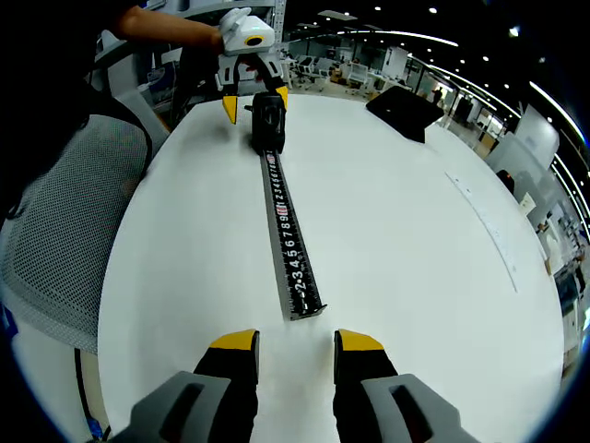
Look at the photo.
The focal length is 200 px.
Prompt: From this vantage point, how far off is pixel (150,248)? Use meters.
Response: 0.16 meters.

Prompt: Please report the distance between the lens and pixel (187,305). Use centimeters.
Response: 14 centimeters.

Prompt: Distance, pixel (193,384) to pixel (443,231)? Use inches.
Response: 12 inches.

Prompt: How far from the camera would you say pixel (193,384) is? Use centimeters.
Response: 5 centimeters.

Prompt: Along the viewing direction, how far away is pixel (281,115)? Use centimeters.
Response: 24 centimeters.

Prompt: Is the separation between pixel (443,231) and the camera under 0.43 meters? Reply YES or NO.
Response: YES.

